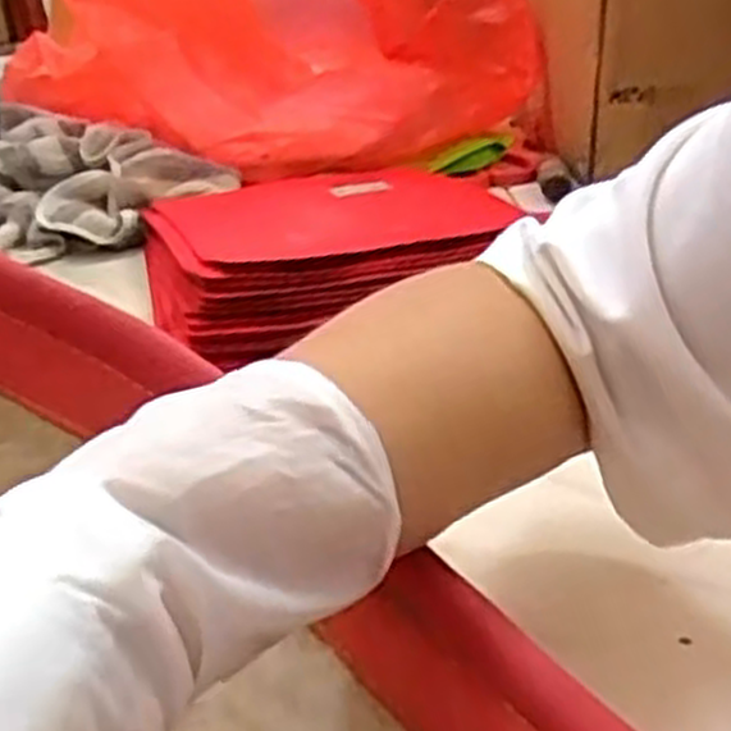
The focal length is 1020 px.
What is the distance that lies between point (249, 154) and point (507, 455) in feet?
1.85

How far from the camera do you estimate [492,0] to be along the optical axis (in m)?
0.92

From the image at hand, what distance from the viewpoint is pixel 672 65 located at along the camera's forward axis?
0.77 meters

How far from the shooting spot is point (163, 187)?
0.77m

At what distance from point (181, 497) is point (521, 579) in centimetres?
22.1

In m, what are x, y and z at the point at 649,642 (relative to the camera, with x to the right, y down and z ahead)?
(0.100, 0.097, 0.368)

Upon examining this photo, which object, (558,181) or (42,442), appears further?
(558,181)

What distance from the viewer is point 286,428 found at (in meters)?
0.24

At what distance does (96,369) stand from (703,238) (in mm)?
207

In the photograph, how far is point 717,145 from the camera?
29.5 cm

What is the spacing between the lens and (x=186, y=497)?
20.3 cm

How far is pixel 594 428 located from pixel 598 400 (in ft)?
0.04

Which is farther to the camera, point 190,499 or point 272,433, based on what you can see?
point 272,433

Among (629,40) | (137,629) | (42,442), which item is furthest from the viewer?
(629,40)

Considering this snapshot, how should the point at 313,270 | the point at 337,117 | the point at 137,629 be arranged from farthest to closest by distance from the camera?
the point at 337,117
the point at 313,270
the point at 137,629

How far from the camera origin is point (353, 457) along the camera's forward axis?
249 millimetres

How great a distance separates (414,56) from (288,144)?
18.9 cm

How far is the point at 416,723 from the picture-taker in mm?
291

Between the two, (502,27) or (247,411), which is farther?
(502,27)

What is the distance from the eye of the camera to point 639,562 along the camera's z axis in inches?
15.97

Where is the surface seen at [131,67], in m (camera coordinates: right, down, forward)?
(-0.191, -0.244, 0.814)

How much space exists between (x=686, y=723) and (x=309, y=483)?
0.17 m

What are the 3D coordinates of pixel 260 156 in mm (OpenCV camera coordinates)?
(-87, -173, 833)
